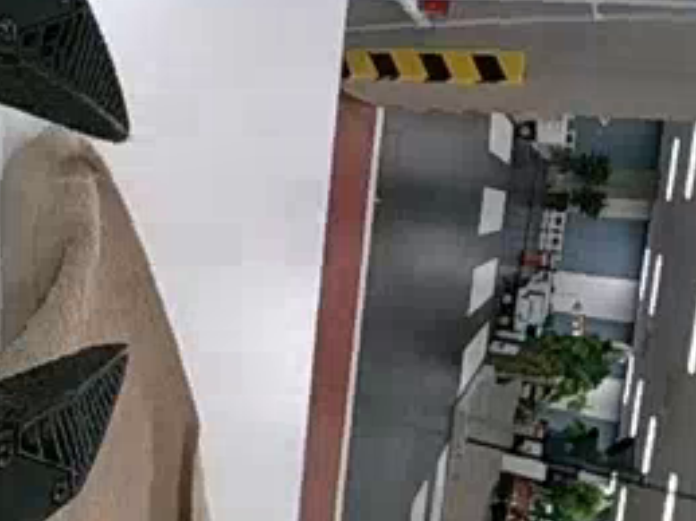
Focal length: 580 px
Of point 356,337 and point 283,471, the one in front from the camera's view is point 283,471.
Of point 404,197 and point 81,248, the one in front from the camera's view is point 81,248.
Of point 611,151 and point 369,439, the one in front from the camera's view is point 369,439.
Point 380,234 appears at a camera distance of 3.43 m.
